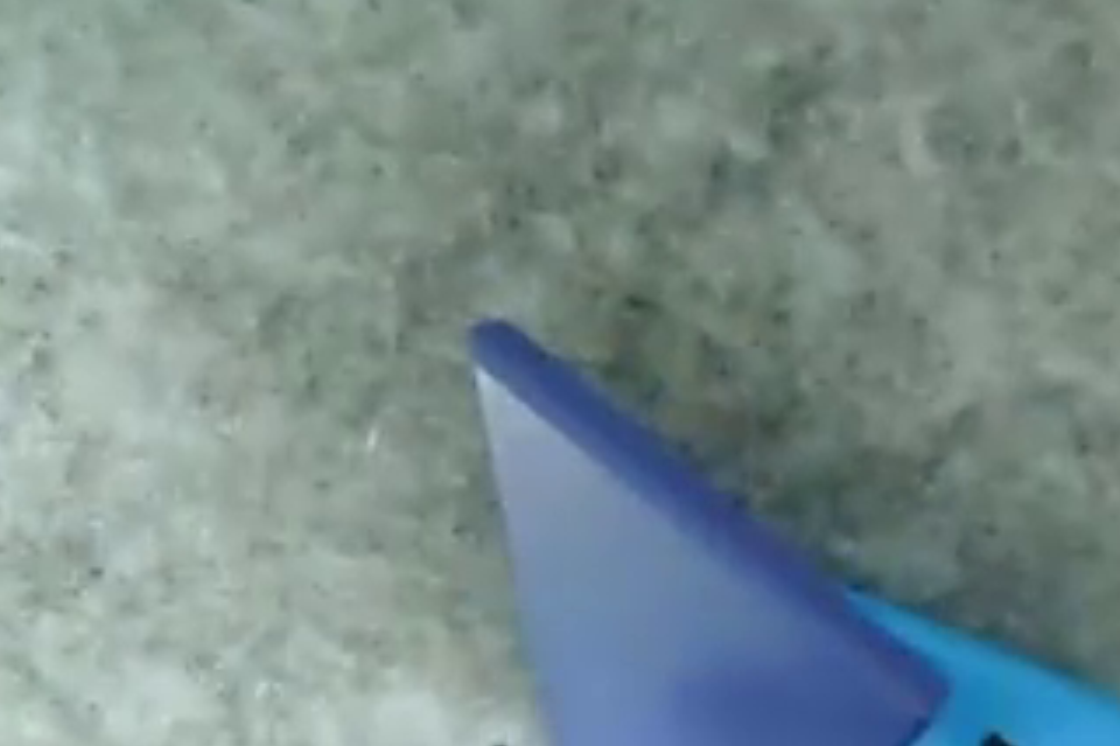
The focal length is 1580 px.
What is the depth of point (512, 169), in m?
0.140
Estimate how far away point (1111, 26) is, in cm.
13.2
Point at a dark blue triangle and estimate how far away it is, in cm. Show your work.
Pixel: (726, 705)
Opposite edges: (541, 691), (862, 620)
Span in pixels = √((862 − 541)² + (691 − 620)²) = 329 px
Real span ≈ 2.8 cm
Distance from the camera = focal length × real span ÷ span in pixels = 1580 × 2.8 ÷ 329 = 13.4 cm
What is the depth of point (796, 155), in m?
0.137
